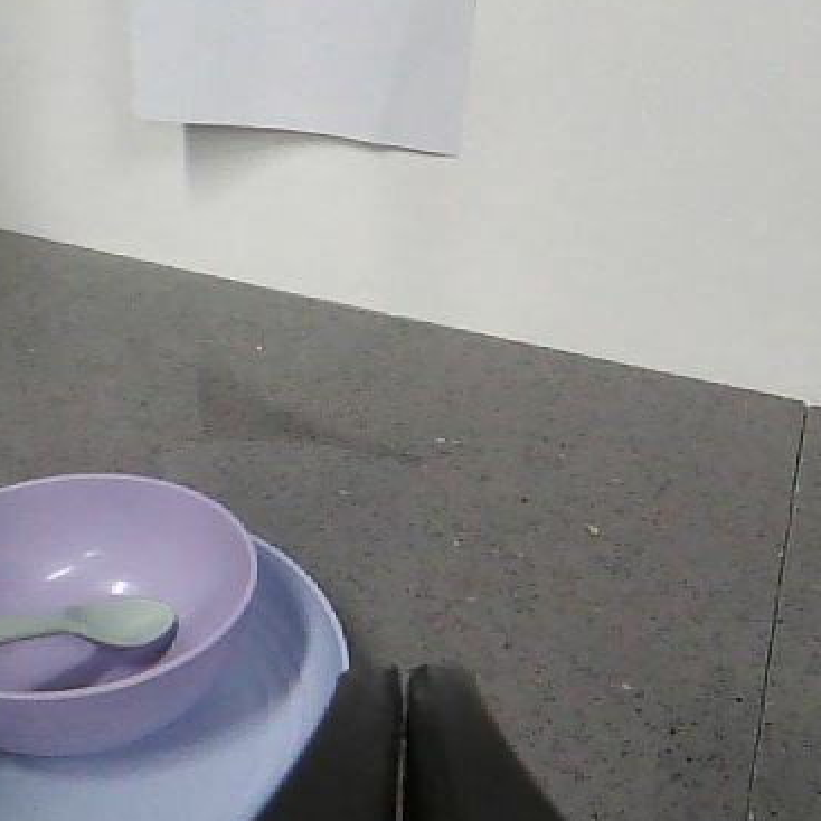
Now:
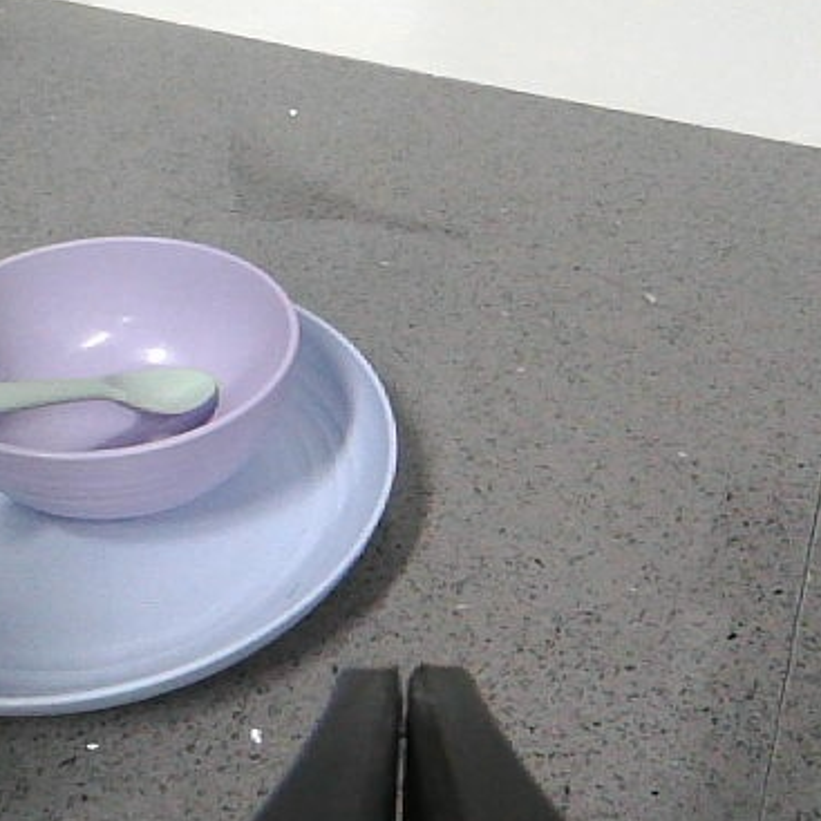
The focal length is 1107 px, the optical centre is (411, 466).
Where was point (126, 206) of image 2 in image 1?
[96, 436]
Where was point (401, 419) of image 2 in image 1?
[355, 649]
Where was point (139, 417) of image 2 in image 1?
[99, 649]
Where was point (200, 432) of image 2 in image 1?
[159, 669]
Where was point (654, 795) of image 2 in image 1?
out of view
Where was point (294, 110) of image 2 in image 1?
[259, 346]
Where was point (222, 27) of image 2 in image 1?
[195, 267]
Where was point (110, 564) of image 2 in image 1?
[62, 802]
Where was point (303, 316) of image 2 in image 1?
[262, 548]
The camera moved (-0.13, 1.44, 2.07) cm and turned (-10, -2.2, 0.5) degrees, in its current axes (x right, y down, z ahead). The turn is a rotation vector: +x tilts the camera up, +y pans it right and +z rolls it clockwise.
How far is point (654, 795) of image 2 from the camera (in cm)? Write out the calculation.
Match in image 1: out of view, so can't triangulate
Estimated depth: about 32.6 cm
